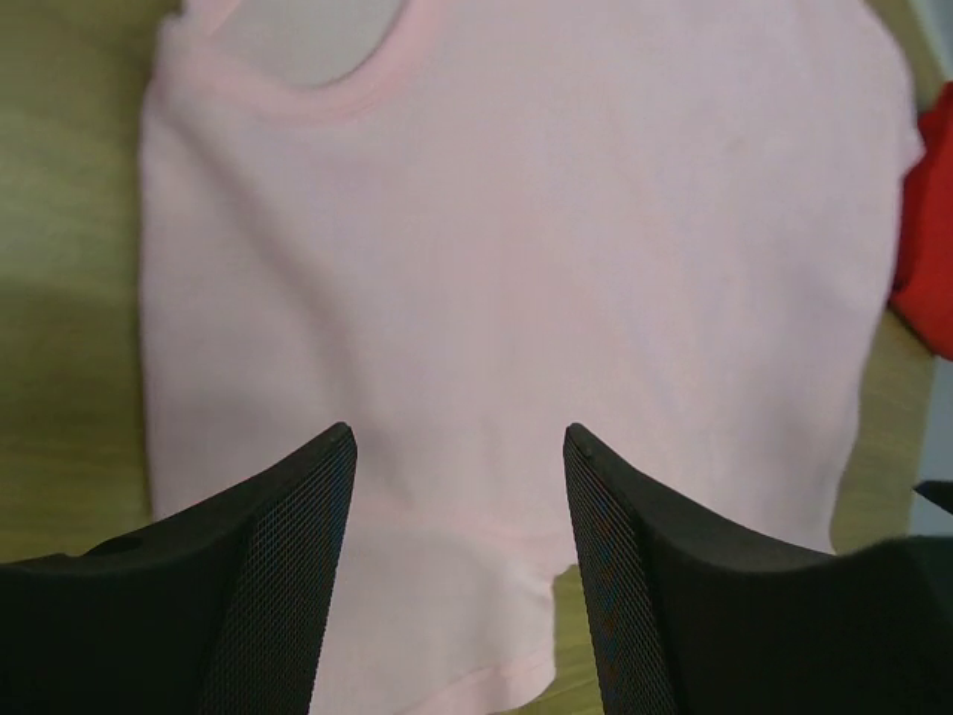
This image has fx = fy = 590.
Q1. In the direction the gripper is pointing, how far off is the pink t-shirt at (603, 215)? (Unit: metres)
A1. 0.16 meters.

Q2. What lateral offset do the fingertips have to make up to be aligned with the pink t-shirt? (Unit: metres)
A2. 0.07 meters to the right.

